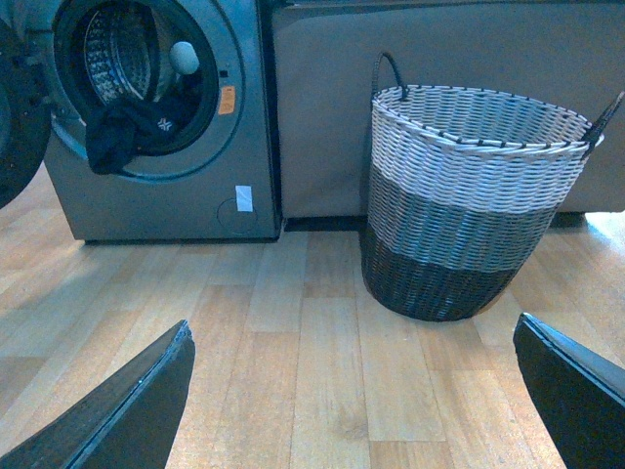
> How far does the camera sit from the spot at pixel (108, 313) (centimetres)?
~91.9 centimetres.
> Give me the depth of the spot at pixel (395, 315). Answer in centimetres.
~89.7 centimetres.
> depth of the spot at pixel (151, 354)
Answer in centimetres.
~8.6 centimetres.
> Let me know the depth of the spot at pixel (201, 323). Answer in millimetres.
~884 millimetres.
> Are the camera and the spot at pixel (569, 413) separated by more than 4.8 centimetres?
Yes.
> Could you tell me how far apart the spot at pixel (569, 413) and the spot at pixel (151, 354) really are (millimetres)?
~91 millimetres.
